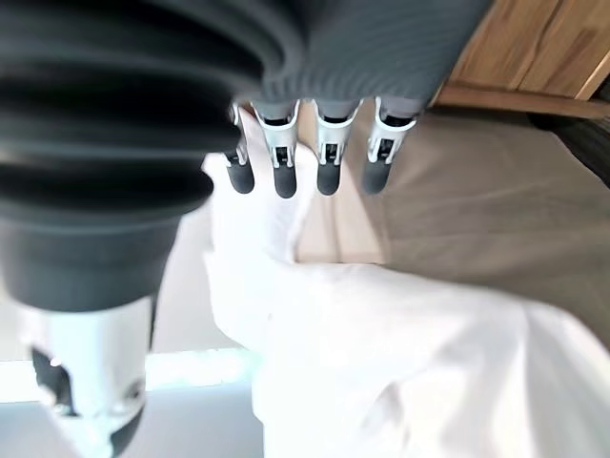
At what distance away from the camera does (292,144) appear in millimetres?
161

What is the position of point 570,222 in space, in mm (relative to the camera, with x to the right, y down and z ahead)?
(370, -30, 393)

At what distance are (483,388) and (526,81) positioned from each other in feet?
1.546

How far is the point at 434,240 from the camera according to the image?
0.375m

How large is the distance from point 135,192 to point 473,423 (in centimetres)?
25.6

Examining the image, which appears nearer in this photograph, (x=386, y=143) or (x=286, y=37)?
(x=286, y=37)

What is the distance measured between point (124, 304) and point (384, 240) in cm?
34.4

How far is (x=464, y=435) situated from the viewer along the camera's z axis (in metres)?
0.209

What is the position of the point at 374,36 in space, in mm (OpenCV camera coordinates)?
(19, -47, 68)

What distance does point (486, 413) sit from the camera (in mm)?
208

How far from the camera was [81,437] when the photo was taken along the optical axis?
0.345 ft

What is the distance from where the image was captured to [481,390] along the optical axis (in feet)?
0.700

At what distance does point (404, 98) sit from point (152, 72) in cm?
7.4

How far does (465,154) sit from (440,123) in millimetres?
73

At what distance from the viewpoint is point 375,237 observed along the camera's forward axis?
1.274 feet

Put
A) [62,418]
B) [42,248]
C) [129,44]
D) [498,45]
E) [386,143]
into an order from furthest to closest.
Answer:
[498,45] → [386,143] → [62,418] → [42,248] → [129,44]

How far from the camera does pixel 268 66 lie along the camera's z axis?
0.066m

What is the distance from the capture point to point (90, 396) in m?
0.092

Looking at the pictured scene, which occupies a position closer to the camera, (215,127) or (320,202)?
(215,127)

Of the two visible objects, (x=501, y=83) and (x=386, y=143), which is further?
(x=501, y=83)

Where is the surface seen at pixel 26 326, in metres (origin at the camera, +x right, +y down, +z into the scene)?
(-0.073, 0.022, 0.083)

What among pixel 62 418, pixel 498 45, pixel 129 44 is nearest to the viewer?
pixel 129 44

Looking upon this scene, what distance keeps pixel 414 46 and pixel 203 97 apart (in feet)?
0.171
